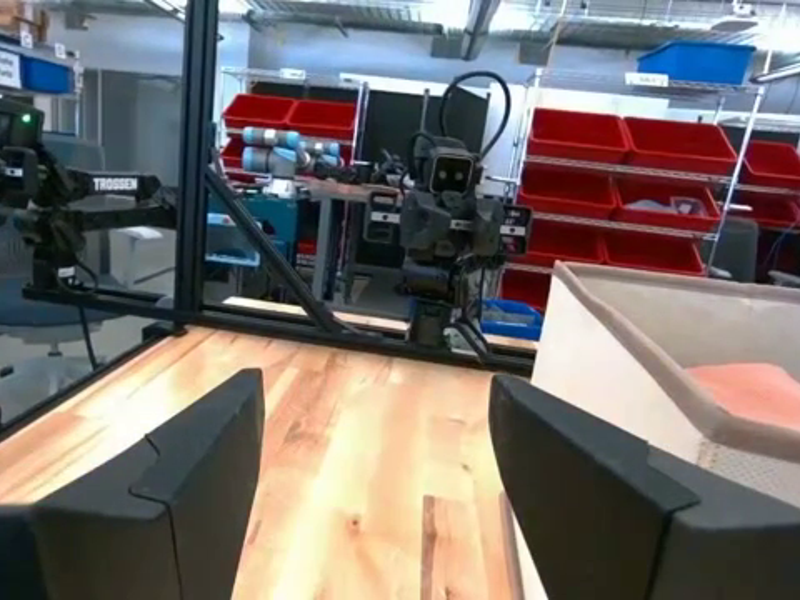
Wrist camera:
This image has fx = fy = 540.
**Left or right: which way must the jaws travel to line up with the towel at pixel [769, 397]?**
Right

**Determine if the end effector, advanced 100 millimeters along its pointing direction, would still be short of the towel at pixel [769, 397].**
Yes

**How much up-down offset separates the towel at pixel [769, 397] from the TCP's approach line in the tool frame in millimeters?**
Down: 115 millimeters

